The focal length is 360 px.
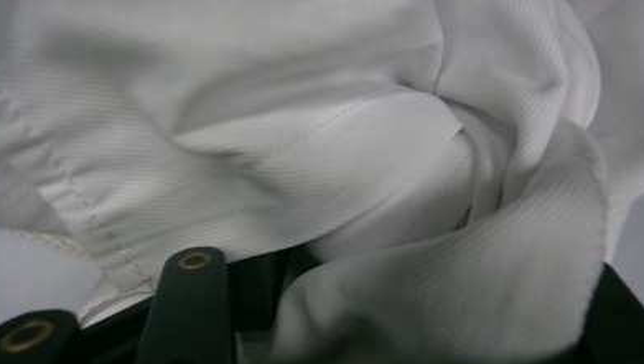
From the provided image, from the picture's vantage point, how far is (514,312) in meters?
0.056

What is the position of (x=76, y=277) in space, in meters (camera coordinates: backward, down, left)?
(-0.156, 0.041, 0.106)

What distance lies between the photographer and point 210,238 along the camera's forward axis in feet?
0.293

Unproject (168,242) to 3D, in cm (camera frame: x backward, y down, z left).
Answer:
(-9.0, 1.5, 3.8)

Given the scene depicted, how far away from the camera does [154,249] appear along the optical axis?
9.0 cm

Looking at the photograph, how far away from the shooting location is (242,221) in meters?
0.089

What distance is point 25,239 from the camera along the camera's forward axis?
155mm

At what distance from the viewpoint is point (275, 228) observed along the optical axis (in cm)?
8.8

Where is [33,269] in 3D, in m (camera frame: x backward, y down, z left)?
(-0.154, 0.037, 0.123)

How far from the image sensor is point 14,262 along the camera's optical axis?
0.154 metres

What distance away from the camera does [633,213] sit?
0.180 m

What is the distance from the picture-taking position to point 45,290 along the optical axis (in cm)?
15.4
